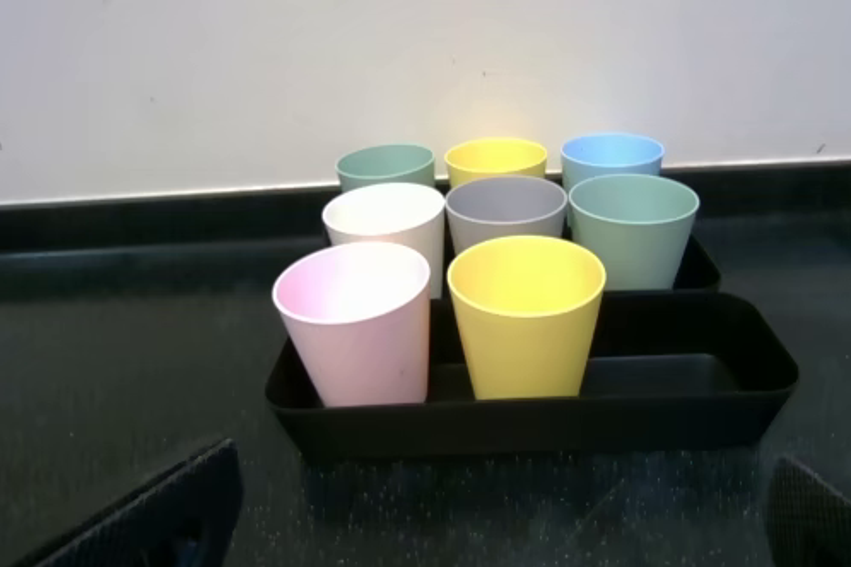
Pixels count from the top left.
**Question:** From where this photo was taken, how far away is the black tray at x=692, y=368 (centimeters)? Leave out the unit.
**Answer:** 33.1

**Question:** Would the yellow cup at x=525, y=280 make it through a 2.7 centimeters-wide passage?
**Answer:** no

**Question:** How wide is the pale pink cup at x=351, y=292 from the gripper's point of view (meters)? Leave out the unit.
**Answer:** 0.067

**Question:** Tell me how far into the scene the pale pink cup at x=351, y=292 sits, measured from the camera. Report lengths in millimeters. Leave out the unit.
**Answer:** 303

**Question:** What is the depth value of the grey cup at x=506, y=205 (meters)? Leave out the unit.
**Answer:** 0.373

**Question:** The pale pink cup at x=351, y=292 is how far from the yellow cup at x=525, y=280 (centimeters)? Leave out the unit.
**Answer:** 9.5

